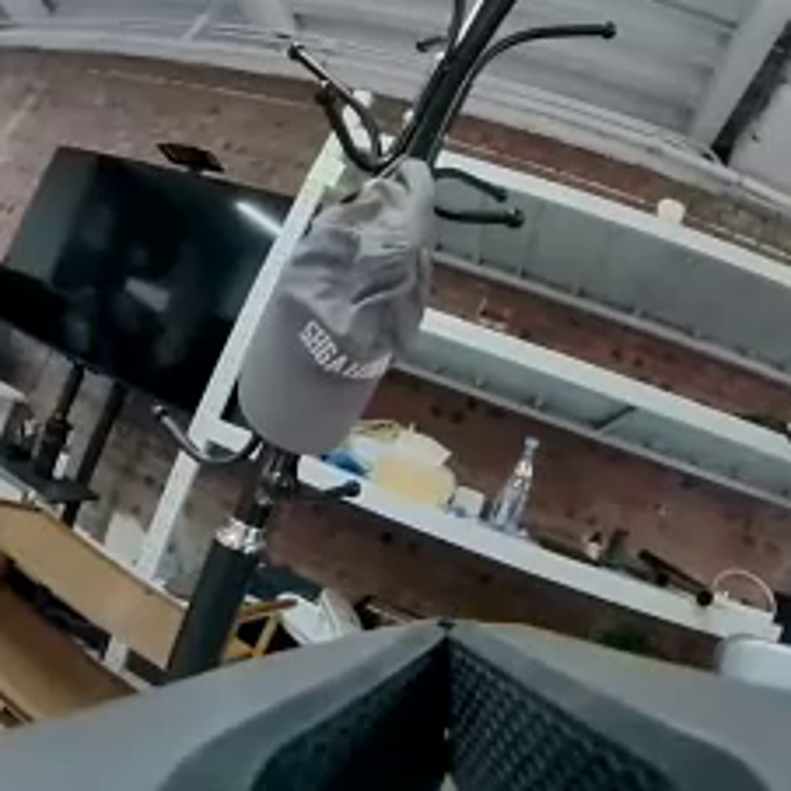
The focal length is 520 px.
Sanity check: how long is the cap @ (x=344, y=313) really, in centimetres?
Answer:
26.5
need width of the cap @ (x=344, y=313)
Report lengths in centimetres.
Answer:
11.4
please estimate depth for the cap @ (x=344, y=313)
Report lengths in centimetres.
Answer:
39.4
